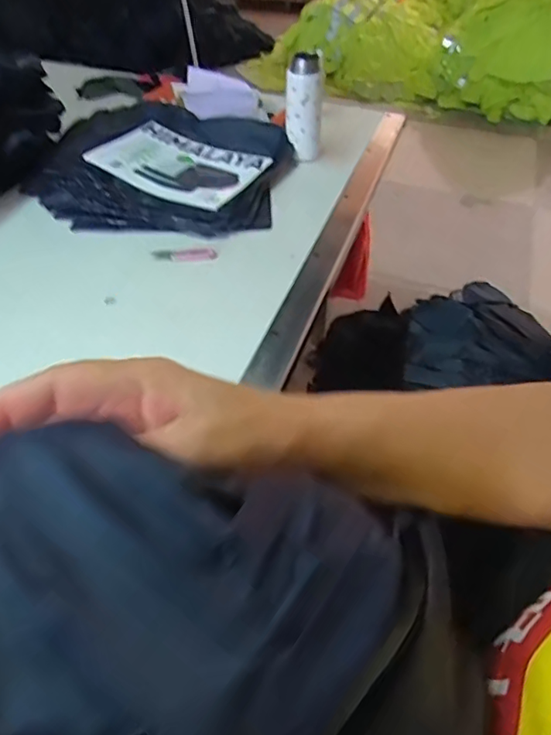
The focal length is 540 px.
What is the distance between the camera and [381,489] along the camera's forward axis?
0.852ft

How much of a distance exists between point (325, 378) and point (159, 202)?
21.04 inches

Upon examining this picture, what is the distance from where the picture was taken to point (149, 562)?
142 mm

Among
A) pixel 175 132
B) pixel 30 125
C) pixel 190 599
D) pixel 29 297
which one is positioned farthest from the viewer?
pixel 175 132

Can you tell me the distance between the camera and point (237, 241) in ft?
2.920

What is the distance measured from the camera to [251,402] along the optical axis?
0.716 feet

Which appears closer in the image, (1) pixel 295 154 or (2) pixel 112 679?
(2) pixel 112 679

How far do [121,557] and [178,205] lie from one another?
876 millimetres

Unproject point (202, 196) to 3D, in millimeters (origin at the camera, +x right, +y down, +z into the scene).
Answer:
(-130, -304, 961)

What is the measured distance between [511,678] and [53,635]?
19.9 centimetres

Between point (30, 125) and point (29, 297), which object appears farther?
point (30, 125)

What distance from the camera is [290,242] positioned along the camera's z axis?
88.6 cm

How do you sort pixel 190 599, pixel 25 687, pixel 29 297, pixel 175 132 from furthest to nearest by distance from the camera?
pixel 175 132 > pixel 29 297 > pixel 190 599 > pixel 25 687

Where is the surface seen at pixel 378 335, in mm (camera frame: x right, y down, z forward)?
(223, -69, 1168)

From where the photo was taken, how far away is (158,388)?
21.0 centimetres

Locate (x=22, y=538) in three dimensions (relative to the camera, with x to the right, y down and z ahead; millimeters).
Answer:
(-65, 44, 139)

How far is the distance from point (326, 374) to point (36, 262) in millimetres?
655

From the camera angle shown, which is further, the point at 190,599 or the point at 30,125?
the point at 30,125

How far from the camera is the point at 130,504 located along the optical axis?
15.2 centimetres

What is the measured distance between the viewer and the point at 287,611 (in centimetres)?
14.4

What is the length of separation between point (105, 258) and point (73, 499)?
2.513ft

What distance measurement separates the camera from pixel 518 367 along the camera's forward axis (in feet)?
3.356

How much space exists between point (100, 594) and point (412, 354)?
103.3 cm
